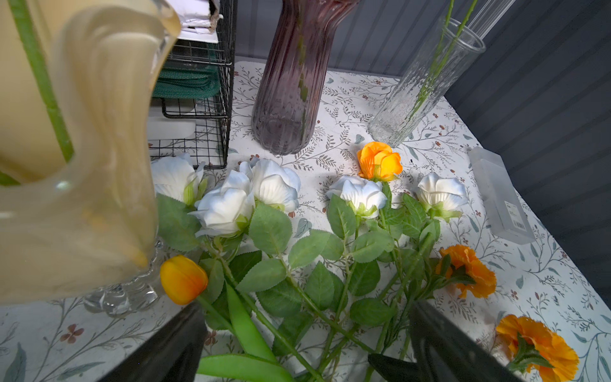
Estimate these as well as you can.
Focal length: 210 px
sideways move needed to align with the orange bud located at (183, 275)?
a: right by 11.4cm
b: left by 11.4cm
b

lateral/vertical alignment correction for the yellow vase located at (96, 53)
a: left by 5.6cm; up by 9.3cm
b: right by 5.6cm; down by 9.3cm
c: right by 5.6cm; up by 9.3cm
d: left by 5.6cm; down by 9.3cm
a

